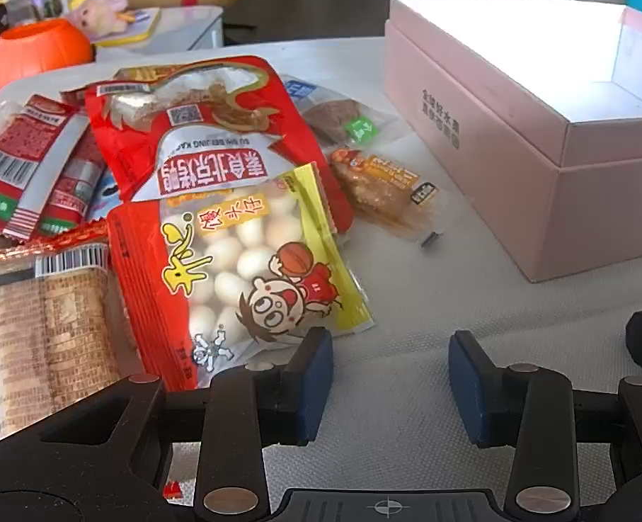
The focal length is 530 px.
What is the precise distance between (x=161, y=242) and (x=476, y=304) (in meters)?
0.112

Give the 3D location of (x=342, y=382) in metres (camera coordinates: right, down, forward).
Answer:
(0.006, 0.038, 0.162)

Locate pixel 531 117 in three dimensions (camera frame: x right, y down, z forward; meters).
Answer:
(0.075, -0.051, 0.174)

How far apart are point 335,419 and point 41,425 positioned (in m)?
0.092

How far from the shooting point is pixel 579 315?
177mm

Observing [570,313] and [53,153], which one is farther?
[53,153]

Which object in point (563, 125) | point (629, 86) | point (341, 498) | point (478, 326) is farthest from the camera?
point (629, 86)

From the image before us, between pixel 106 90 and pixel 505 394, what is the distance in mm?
225

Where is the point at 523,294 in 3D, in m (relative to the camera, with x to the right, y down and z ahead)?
(0.075, 0.013, 0.188)

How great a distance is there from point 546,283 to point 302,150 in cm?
11.5

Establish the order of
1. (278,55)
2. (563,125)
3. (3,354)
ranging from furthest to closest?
(278,55)
(563,125)
(3,354)

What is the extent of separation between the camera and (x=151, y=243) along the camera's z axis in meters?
0.173

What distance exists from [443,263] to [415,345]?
4.5 centimetres

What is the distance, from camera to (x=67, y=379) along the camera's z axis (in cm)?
13.4

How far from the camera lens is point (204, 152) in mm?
203

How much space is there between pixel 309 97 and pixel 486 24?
5.50 inches

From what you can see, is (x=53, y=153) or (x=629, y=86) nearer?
(x=53, y=153)

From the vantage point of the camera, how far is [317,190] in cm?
19.4

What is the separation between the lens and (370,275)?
20.0 centimetres

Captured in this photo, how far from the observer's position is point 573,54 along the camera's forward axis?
1.163 feet

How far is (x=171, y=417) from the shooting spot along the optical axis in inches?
3.65

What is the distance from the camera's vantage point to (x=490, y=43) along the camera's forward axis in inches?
13.52

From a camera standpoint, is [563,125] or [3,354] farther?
[563,125]
